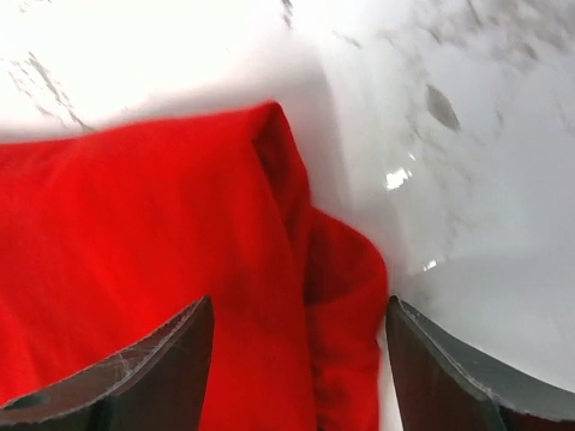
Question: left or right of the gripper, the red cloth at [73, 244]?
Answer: left

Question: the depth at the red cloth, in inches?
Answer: about 8.1 in

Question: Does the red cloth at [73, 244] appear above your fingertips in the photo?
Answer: yes

